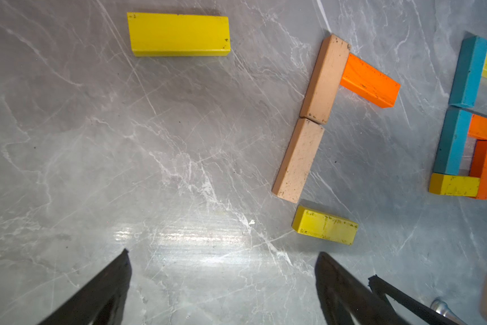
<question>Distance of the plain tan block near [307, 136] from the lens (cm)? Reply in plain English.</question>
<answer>It's 21.5 cm away.</answer>
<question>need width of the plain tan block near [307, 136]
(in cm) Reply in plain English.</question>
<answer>roughly 3.3 cm</answer>
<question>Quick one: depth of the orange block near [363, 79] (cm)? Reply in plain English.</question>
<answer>22.4 cm from the camera.</answer>
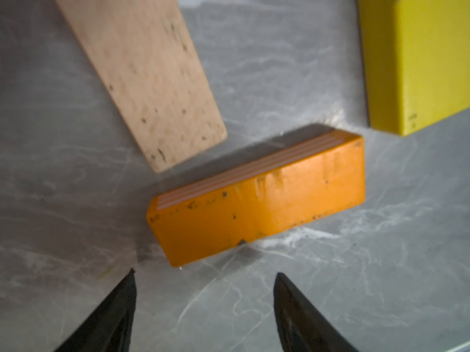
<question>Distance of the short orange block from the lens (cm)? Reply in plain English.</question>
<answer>It's 7.7 cm away.</answer>
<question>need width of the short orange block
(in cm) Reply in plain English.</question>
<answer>roughly 3.1 cm</answer>
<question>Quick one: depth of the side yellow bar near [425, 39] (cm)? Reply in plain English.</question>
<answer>6.3 cm from the camera.</answer>
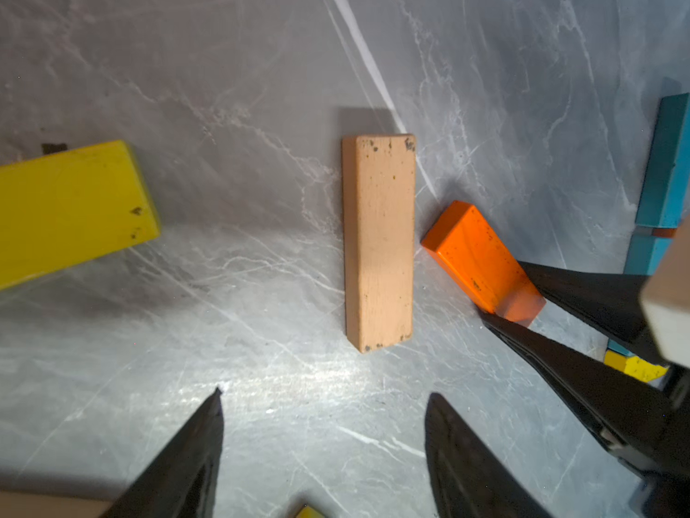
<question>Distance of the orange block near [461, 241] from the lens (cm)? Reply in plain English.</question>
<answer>It's 15.6 cm away.</answer>
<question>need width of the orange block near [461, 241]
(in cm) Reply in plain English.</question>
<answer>roughly 3.2 cm</answer>
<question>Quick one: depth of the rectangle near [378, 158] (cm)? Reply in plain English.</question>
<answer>12.6 cm from the camera.</answer>
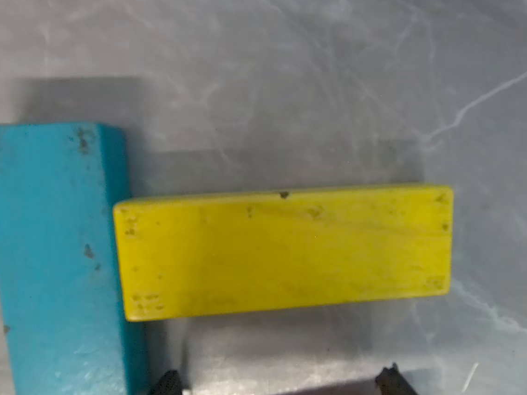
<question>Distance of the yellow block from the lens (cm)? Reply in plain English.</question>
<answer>It's 8.3 cm away.</answer>
